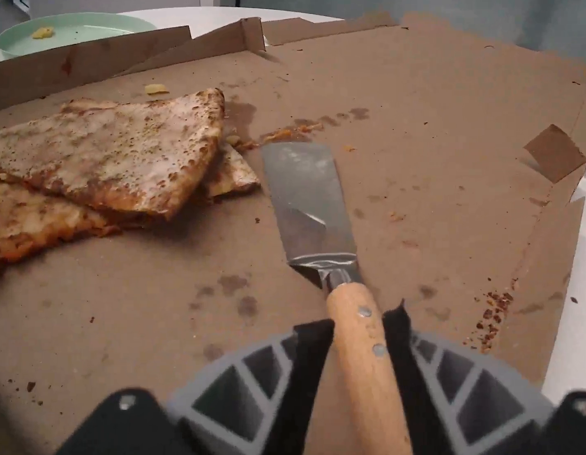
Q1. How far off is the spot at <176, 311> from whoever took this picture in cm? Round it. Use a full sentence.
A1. The estimated depth of the spot at <176, 311> from the camera is 20 centimetres.

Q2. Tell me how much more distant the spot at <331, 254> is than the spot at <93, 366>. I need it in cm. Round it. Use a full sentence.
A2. From the viewpoint, the spot at <331, 254> is farther than the spot at <93, 366> by approximately 6 centimetres.

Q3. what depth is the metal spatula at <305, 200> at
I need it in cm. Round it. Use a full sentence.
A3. From where the picture was taken, the metal spatula at <305, 200> is about 27 centimetres away.

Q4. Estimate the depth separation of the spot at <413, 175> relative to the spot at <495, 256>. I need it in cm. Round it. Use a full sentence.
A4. From the viewpoint, the spot at <413, 175> is farther than the spot at <495, 256> by approximately 7 centimetres.

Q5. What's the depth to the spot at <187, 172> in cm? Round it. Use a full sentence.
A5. The estimated depth of the spot at <187, 172> from the camera is 23 centimetres.

